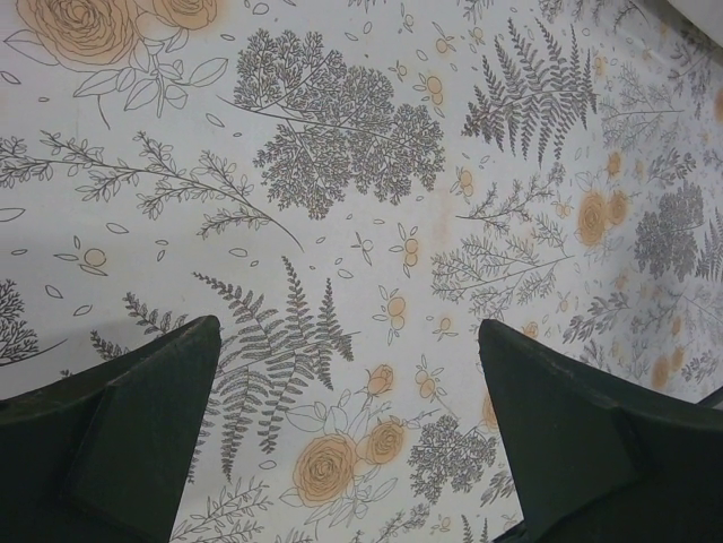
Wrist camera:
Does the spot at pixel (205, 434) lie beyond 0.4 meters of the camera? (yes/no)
No.
